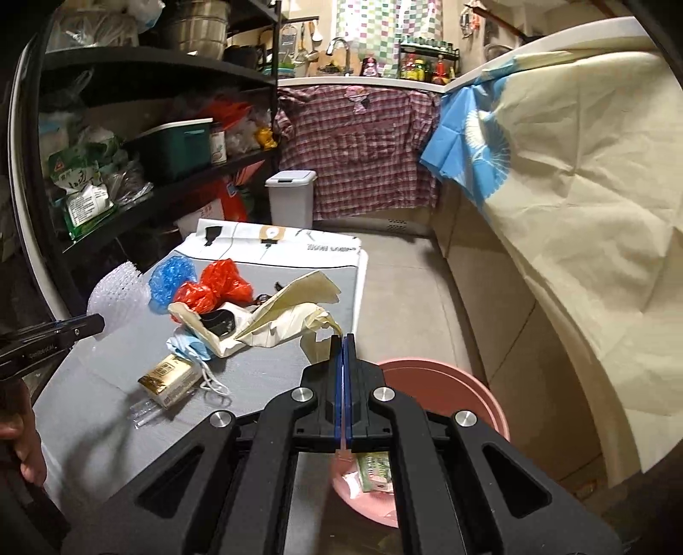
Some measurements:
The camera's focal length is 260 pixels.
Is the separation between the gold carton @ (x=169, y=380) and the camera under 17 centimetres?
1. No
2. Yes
1
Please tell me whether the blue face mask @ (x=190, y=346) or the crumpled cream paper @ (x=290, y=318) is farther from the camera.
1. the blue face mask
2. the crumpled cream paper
1
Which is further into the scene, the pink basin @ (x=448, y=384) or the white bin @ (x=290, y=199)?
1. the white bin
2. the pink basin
1
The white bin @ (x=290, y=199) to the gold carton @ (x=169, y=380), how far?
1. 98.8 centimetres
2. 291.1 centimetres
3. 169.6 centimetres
1
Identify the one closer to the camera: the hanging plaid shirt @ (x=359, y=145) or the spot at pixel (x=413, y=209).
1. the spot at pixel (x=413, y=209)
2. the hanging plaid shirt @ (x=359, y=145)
2
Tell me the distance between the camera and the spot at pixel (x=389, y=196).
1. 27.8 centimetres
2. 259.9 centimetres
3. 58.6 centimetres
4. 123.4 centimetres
4
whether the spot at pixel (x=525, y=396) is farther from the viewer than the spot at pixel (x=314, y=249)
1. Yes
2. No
2
